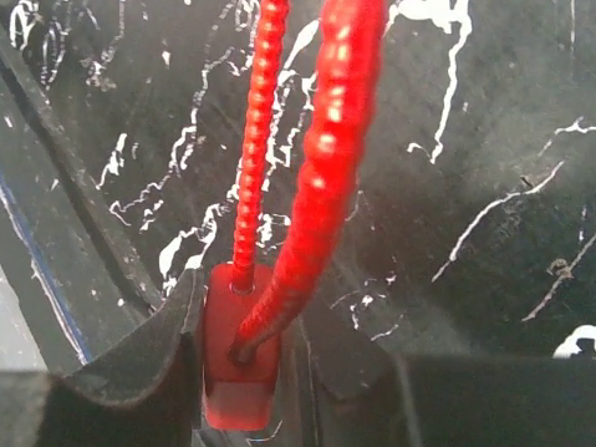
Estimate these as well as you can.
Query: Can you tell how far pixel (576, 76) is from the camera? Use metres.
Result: Pixel (576, 76) sits about 0.148 m away.
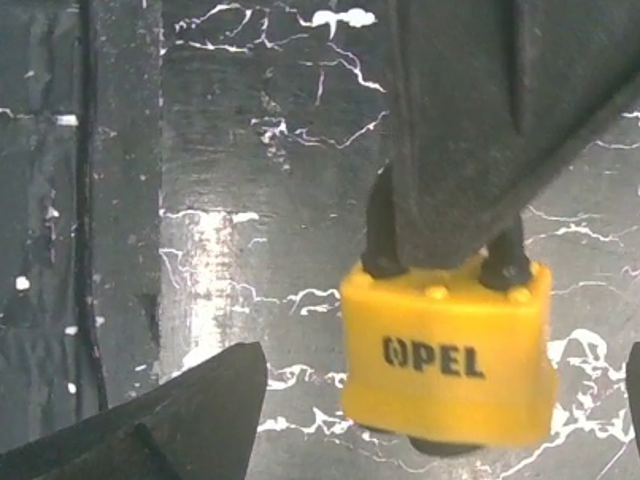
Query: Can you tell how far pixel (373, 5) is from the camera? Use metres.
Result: Pixel (373, 5) sits about 0.332 m away.
